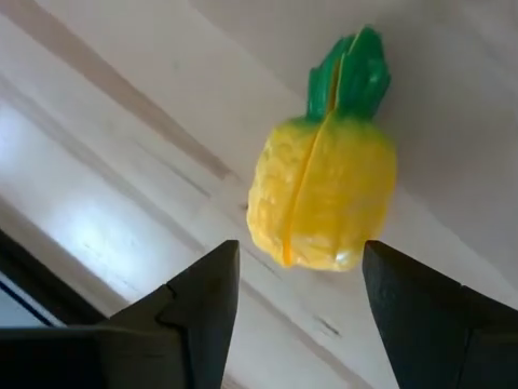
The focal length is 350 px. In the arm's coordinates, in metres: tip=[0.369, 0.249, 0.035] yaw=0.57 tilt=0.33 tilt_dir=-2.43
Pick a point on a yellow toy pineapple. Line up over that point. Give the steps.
Yellow toy pineapple: at (325, 172)
Where the gripper would land: (311, 253)
Offset right in the image ≈ 0.002 m
Offset up in the image ≈ 0.026 m
Image right, in the arm's axes = (cos(yaw), sin(yaw)) = (cos(0.57), sin(0.57)) = (0.842, 0.540)
Image up, in the arm's axes = (-sin(yaw), cos(yaw)) = (-0.540, 0.842)
Move = offset right × image right + offset up × image up = 0.002 × (0.842, 0.540) + 0.026 × (-0.540, 0.842) = (-0.012, 0.023) m
Goal = tip + move = (0.369, 0.249) + (-0.012, 0.023) = (0.357, 0.272) m
Distance to move = √((-0.012)² + 0.023²) = 0.026 m
Already lined up (within 0.02 m)? 0.026 ≥ 0.02, so no
